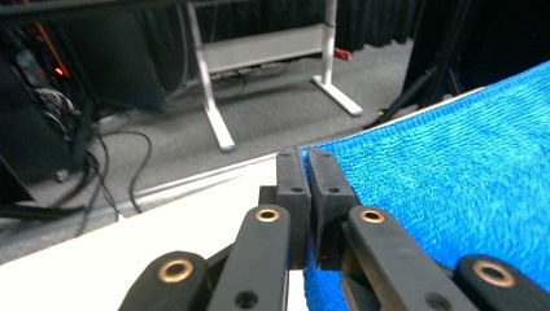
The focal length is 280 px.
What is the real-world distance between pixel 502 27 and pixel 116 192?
1.695 metres

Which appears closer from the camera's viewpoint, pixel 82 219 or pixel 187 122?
pixel 82 219

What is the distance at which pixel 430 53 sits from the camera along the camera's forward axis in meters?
1.310

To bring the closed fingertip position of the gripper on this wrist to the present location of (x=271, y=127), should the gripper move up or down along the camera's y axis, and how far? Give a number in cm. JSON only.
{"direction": "up", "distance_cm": 15.9}

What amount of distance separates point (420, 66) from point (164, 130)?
4.452 ft

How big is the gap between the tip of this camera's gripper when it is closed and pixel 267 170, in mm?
279

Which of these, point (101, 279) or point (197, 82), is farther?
point (197, 82)

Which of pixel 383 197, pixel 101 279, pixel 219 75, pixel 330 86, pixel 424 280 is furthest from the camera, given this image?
pixel 219 75

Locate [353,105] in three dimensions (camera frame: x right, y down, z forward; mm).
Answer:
(442, -284, 1593)

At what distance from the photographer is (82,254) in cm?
30.5

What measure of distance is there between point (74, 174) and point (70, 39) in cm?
68.8

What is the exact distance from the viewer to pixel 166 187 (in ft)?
4.024

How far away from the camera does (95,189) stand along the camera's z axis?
1.216 m

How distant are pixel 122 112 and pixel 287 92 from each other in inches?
39.55

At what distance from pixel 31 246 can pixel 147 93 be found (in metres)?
0.769

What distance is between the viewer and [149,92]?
53.16 inches

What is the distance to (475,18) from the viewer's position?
1154 millimetres

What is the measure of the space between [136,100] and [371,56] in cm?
170.4

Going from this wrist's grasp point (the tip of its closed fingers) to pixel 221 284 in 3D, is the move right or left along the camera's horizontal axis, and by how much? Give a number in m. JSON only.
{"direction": "left", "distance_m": 0.019}

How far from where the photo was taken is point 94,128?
156.1cm

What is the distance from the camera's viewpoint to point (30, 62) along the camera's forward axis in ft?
4.314

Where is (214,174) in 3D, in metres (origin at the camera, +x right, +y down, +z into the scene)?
(-0.273, 0.084, 1.273)

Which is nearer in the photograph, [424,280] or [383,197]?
[424,280]

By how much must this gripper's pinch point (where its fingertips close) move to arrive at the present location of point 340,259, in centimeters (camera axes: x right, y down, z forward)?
(0.9, 2.2, -3.5)

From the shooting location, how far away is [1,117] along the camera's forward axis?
987 millimetres

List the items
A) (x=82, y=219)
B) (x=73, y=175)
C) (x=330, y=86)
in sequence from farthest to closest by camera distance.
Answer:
(x=330, y=86)
(x=73, y=175)
(x=82, y=219)

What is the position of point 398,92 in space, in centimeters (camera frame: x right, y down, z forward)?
(77.4, -39.6, 175.7)
